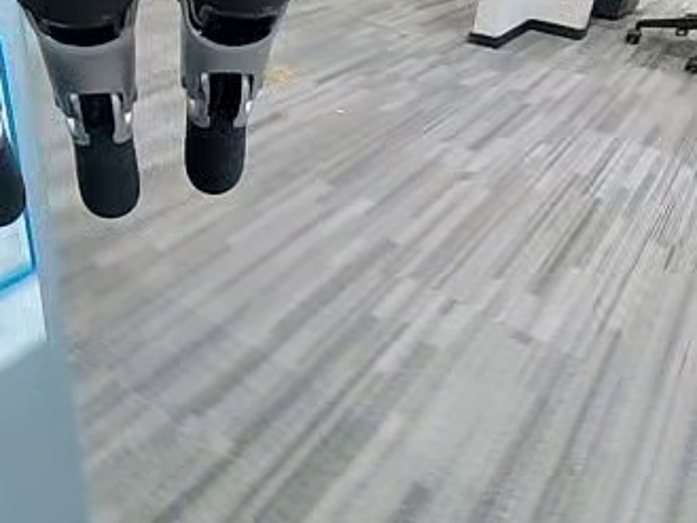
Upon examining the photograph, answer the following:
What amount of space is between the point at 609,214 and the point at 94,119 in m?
1.375

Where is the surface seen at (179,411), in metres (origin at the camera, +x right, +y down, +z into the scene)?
(-0.228, 0.201, 0.902)

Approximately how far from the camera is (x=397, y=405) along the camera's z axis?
37.86 inches

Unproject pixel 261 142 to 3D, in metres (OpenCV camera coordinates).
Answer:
(-0.192, -0.262, 1.452)

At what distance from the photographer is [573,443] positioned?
3.155 feet

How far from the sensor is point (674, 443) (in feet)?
3.238

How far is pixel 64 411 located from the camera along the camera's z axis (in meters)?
0.299

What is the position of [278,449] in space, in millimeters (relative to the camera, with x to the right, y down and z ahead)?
(-92, 242, 882)

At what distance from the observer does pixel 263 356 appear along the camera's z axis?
3.240 ft

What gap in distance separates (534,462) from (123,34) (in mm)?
924

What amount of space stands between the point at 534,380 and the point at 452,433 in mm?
169

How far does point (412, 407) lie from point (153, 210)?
59.3cm

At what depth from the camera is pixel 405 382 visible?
3.255 feet

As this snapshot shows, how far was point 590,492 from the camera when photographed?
2.995 ft

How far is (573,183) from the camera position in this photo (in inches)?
57.39

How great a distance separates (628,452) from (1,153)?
3.236 ft

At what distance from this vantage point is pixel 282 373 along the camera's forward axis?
0.973m

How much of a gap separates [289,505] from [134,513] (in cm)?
18.1
